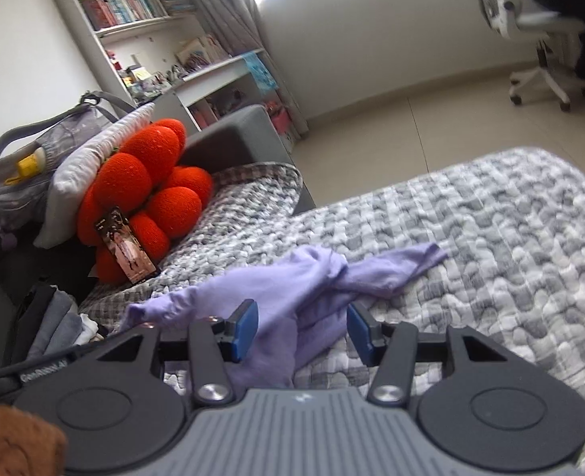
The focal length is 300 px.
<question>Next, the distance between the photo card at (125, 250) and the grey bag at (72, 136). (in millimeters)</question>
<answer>Roughly 321 mm.</answer>
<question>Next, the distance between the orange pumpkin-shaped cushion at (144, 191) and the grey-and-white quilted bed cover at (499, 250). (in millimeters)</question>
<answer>Roughly 565 mm.</answer>
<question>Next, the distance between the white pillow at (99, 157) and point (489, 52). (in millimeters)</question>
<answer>Roughly 2041 mm.</answer>
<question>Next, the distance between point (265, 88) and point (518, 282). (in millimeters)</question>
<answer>Roughly 1603 mm.</answer>
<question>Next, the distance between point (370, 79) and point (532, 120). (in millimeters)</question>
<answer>Roughly 1058 mm.</answer>
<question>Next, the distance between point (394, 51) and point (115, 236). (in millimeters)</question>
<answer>Roughly 1789 mm.</answer>
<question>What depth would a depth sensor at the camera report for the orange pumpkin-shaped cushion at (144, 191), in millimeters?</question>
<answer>Maybe 523 mm.</answer>
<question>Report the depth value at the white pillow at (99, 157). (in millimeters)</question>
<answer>About 513 mm.</answer>
